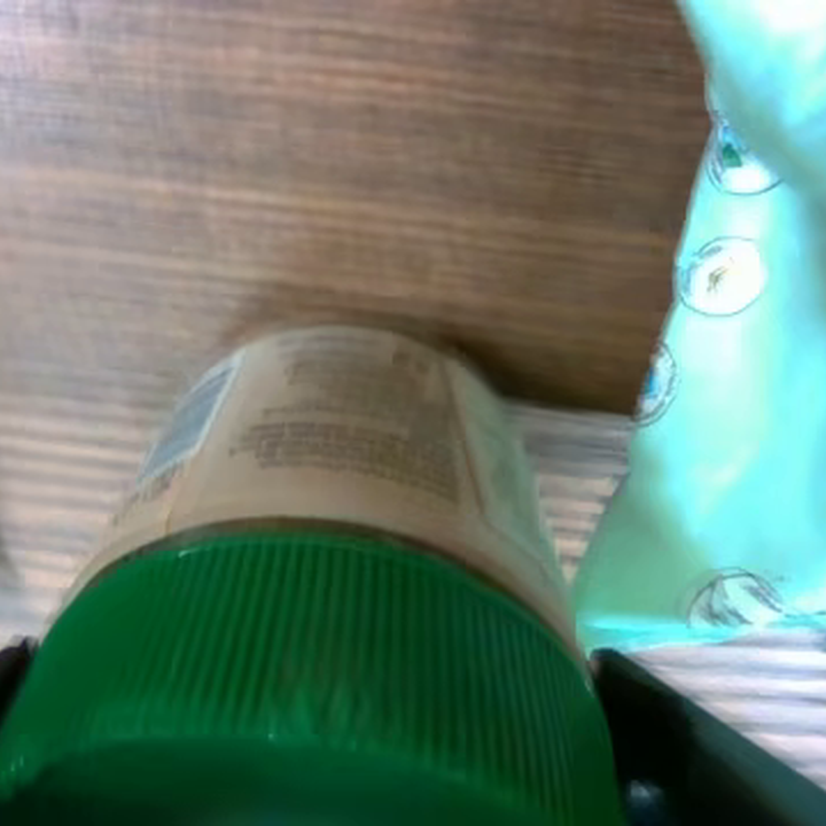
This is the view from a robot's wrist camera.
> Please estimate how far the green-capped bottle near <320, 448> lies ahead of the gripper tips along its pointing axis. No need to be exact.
Approx. 0.01 m.
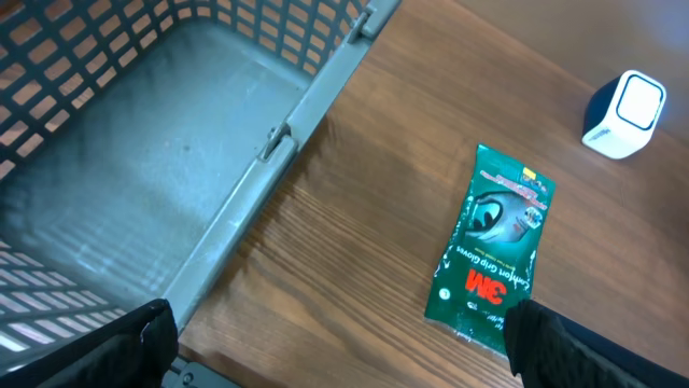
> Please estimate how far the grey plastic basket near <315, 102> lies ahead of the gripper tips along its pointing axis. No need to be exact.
Approx. 0.13 m.
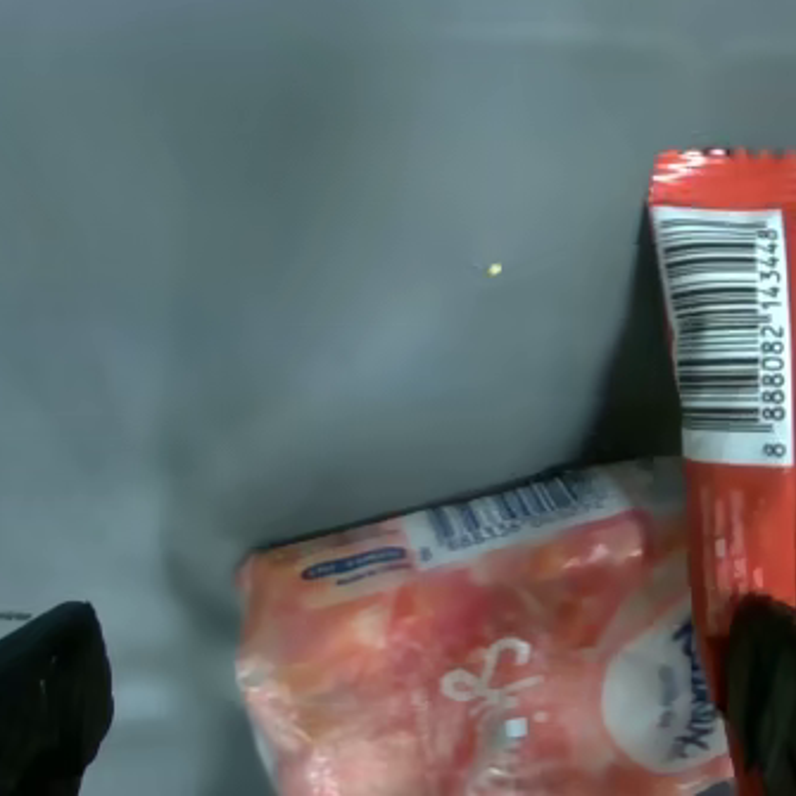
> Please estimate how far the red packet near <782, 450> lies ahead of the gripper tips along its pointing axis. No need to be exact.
Approx. 0.01 m.
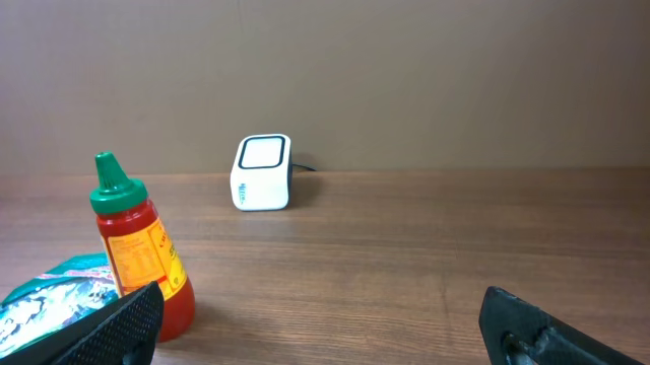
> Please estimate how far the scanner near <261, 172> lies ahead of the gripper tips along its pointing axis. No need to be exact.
Approx. 0.39 m.
